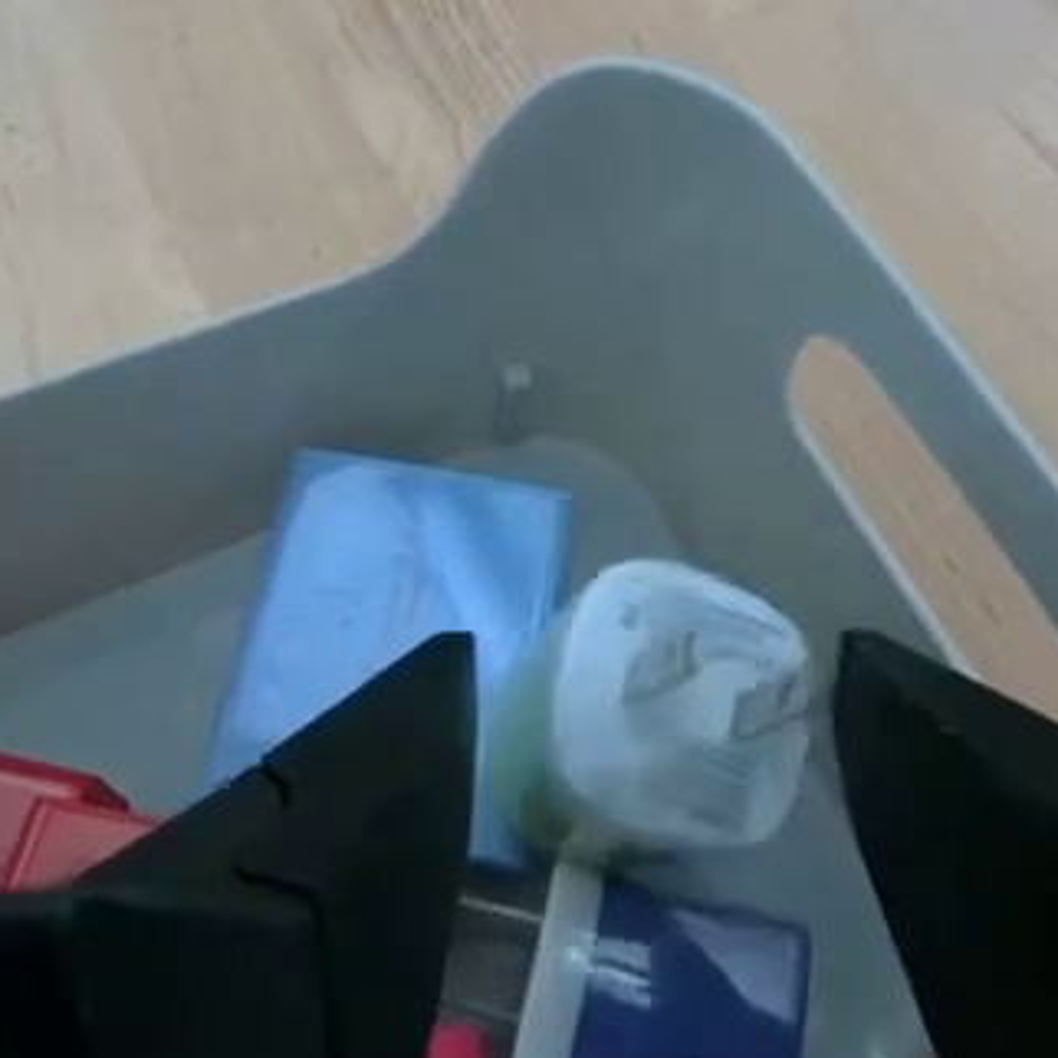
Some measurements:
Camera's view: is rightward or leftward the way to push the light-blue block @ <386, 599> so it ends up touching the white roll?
rightward
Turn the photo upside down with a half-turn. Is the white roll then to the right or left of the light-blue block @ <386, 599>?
left
